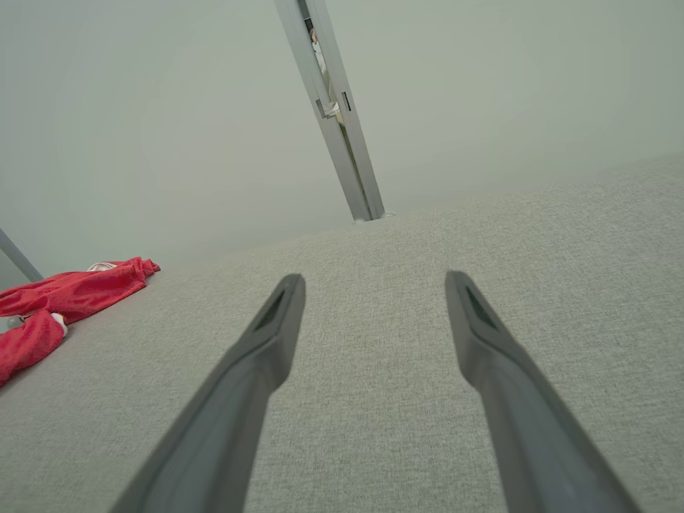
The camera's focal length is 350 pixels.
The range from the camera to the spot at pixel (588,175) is 0.402 m.
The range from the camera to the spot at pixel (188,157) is 0.786 m.
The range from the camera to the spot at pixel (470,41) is 0.580 m.
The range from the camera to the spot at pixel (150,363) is 0.345 m.
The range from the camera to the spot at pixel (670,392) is 0.173 m.
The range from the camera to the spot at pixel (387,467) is 0.194 m.
